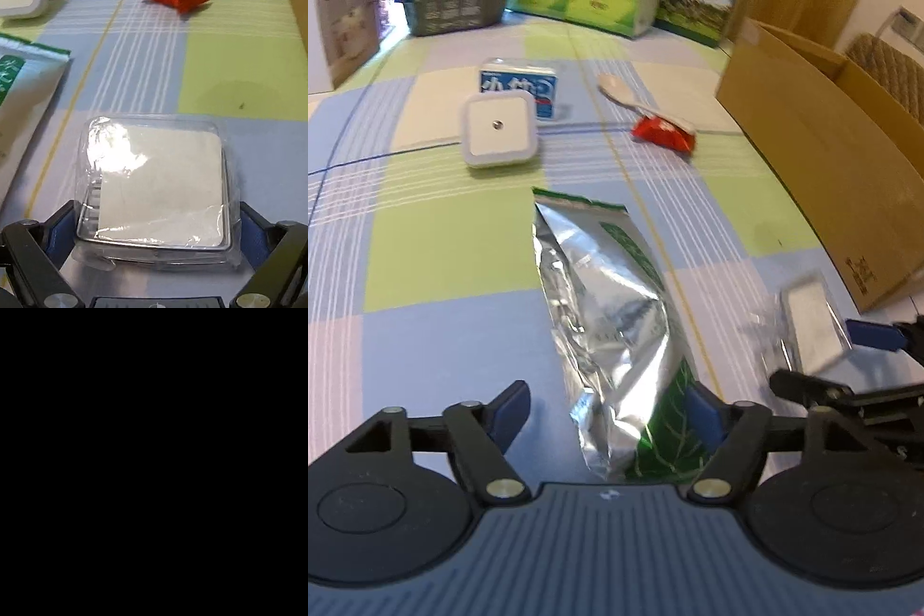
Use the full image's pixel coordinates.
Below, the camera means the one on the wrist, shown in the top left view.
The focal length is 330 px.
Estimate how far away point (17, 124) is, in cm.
19.8
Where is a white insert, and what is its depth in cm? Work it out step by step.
Position in the image: (158, 180)
Edges: (101, 183), (222, 189)
Size in the image = √((222 − 101)² + (189 − 183)²) = 121 px
Physical size ≈ 4.9 cm
Depth = focal length × physical size ÷ size in the image = 330 × 4.9 ÷ 121 = 13.4 cm
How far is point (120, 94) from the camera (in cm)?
23.5
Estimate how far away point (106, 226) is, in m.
0.121
